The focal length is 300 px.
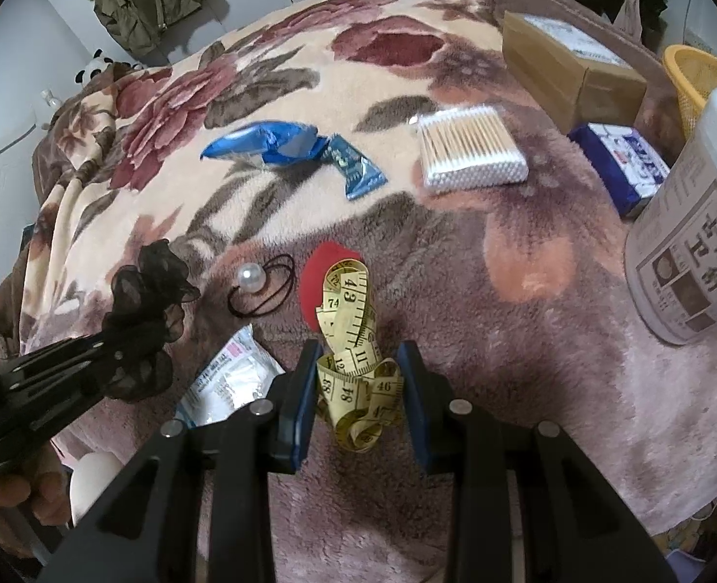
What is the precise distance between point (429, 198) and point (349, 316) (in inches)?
5.06

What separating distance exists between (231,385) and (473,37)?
49.7cm

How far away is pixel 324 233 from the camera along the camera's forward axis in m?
0.228

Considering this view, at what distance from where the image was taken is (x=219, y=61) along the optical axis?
614mm

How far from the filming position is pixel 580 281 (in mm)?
146

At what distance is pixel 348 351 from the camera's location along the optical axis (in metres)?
0.109

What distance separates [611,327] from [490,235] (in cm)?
9.9

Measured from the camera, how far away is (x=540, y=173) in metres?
0.180

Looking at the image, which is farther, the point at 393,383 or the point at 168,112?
the point at 168,112

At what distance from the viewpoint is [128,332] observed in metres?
0.139

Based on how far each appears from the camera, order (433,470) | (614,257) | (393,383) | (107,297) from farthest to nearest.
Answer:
1. (107,297)
2. (614,257)
3. (393,383)
4. (433,470)

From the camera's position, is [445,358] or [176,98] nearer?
[445,358]

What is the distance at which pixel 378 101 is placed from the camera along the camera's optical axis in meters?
0.264

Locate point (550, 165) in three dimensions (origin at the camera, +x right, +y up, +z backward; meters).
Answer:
(0.147, 0.095, -0.180)

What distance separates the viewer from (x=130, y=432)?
0.669 ft

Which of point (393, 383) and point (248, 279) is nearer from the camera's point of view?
point (393, 383)

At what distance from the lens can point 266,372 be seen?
0.177 metres

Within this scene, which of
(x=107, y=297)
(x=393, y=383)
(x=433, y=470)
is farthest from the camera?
(x=107, y=297)

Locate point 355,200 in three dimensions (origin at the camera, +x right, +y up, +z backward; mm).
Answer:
(-2, 71, -229)

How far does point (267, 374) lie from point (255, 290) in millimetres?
75

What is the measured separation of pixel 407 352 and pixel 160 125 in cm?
80.6

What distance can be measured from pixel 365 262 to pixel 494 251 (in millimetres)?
87

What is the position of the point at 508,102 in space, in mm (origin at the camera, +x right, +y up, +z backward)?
(146, 180, -221)
